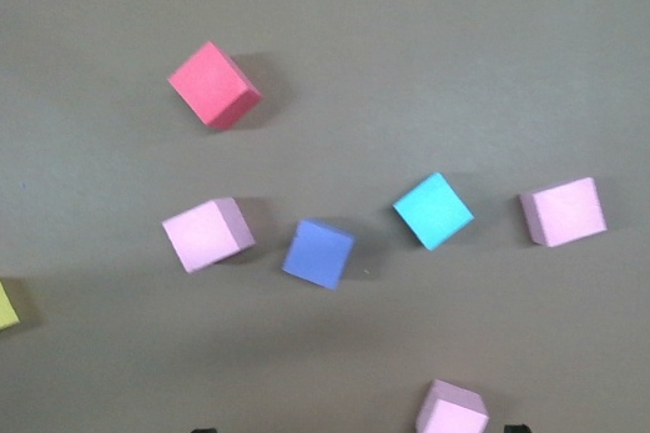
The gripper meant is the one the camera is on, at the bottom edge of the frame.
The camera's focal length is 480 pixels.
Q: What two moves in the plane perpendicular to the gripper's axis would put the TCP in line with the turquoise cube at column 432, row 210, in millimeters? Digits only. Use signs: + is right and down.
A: +53, -68
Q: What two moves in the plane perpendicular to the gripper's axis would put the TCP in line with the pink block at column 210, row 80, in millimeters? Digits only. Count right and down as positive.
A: -172, -199
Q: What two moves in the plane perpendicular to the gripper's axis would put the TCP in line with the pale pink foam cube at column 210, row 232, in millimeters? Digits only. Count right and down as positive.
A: -180, -45
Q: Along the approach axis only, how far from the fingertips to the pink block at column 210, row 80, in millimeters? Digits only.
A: 349
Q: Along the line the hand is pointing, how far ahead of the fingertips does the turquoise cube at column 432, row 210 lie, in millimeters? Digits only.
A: 351
